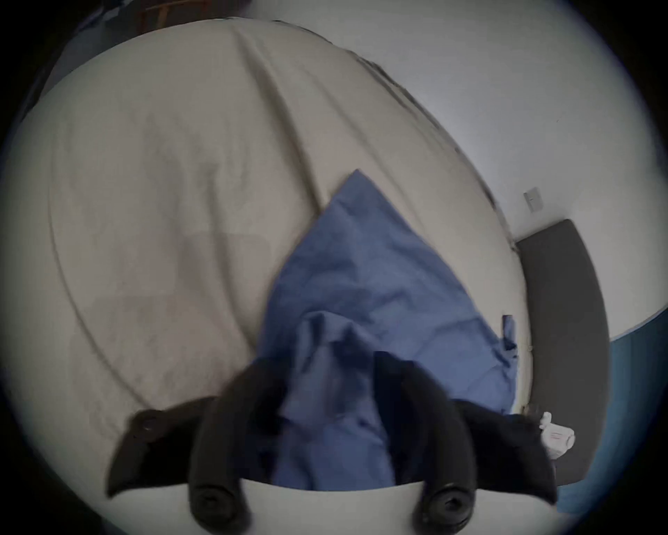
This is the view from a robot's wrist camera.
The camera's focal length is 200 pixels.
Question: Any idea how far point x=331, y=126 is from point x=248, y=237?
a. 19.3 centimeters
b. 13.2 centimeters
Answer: a

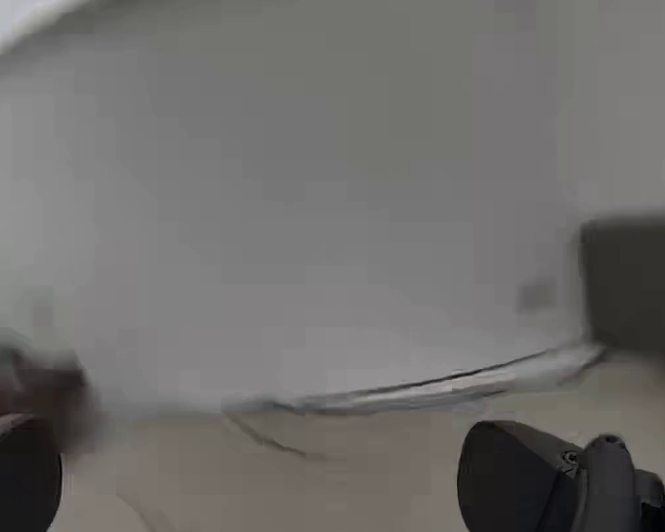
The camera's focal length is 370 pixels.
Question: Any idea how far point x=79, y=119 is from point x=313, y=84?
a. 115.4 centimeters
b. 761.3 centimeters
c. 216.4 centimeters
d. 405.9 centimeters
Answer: a

